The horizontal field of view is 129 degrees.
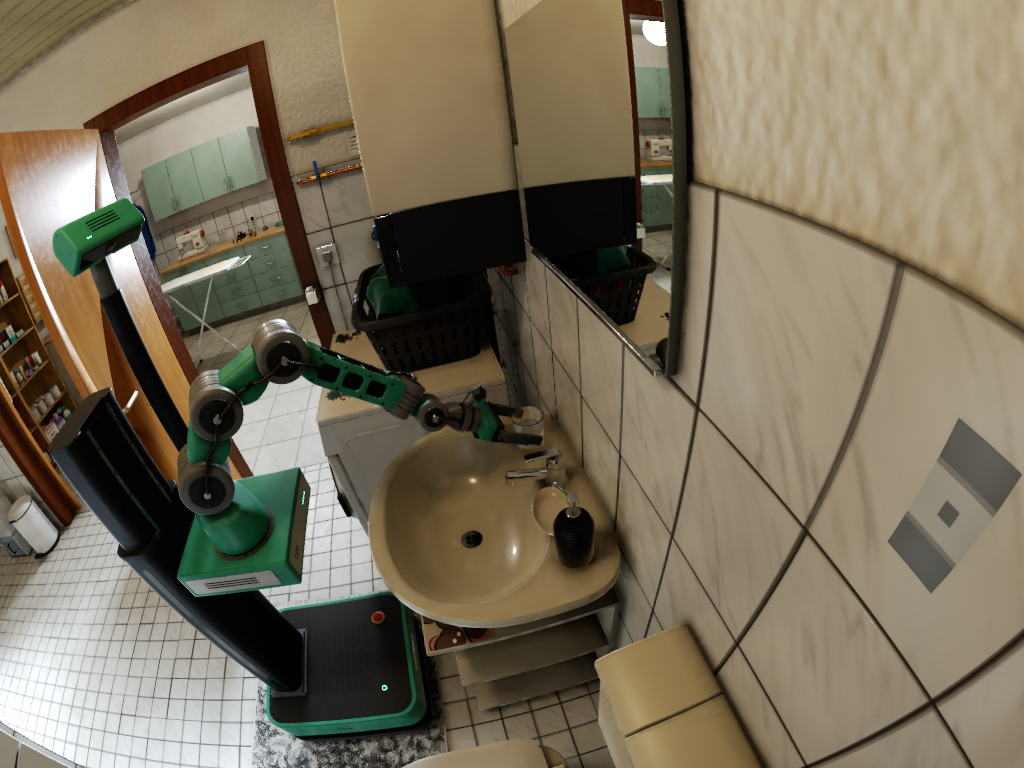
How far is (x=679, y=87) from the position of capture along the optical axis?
13.48 inches

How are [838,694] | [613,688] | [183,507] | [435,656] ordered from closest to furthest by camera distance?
[838,694] → [613,688] → [183,507] → [435,656]

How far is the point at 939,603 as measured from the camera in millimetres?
183

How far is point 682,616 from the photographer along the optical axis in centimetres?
63.8

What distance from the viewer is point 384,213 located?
3.282 feet

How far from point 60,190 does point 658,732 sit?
6.708 ft

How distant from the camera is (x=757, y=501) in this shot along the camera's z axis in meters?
0.405

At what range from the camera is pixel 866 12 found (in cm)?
14.5

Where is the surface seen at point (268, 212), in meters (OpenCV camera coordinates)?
(-2.801, -1.973, 4.465)

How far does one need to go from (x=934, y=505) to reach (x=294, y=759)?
5.932 ft

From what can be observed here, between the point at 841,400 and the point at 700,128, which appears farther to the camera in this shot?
the point at 700,128

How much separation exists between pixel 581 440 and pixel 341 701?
1.063 meters

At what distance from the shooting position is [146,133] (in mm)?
3473

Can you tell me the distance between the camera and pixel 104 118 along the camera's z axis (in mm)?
1087

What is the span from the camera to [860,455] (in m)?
0.261

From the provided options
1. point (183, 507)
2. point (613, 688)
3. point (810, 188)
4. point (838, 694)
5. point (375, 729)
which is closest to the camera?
point (810, 188)

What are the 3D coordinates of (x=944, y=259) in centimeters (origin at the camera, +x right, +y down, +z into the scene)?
(24.4, -7.0, 16.7)

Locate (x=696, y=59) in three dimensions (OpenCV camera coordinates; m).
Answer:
(0.169, -0.297, 0.318)

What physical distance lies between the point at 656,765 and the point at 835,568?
0.399 metres

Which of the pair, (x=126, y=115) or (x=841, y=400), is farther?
(x=126, y=115)

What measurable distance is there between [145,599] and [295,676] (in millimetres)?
1321

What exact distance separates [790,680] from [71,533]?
3732mm

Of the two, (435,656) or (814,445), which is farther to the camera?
(435,656)
